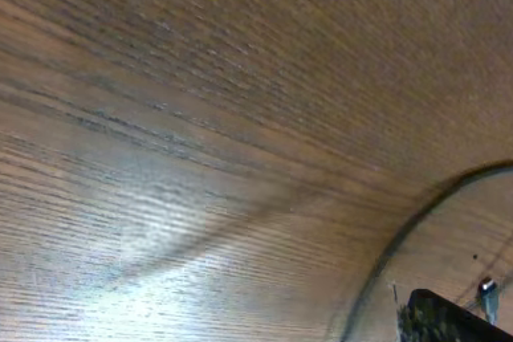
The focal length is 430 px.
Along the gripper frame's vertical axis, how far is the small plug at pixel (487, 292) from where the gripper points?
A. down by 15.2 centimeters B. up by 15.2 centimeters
A. down by 15.2 centimeters
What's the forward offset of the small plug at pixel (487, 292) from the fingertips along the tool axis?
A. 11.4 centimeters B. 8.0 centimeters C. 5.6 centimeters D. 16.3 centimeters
D. 16.3 centimeters
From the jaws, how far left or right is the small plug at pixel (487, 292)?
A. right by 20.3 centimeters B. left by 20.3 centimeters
A. right by 20.3 centimeters
